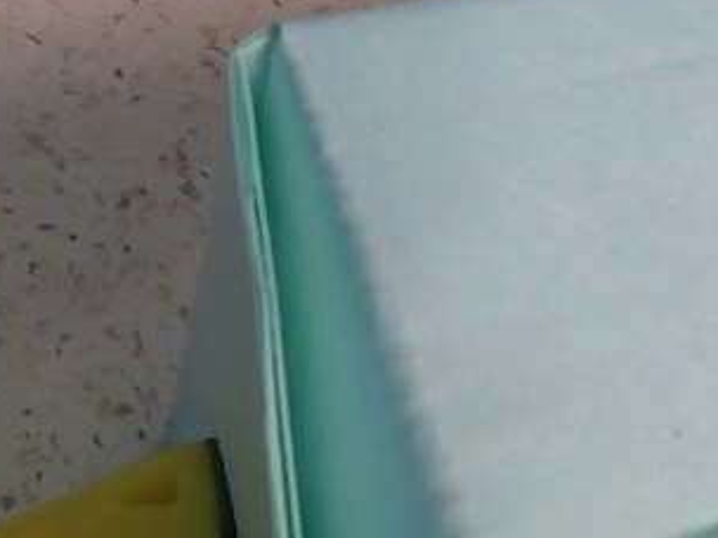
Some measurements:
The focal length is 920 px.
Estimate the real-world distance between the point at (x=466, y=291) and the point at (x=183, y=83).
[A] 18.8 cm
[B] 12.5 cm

[B] 12.5 cm

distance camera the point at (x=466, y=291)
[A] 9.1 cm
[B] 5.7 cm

[B] 5.7 cm

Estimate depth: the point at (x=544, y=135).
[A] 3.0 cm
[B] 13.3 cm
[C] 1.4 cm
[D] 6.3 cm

[D] 6.3 cm

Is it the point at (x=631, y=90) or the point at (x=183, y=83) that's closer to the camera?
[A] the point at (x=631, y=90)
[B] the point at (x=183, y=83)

[A] the point at (x=631, y=90)

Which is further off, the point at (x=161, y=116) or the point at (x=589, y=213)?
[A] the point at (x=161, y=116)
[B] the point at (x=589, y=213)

[A] the point at (x=161, y=116)

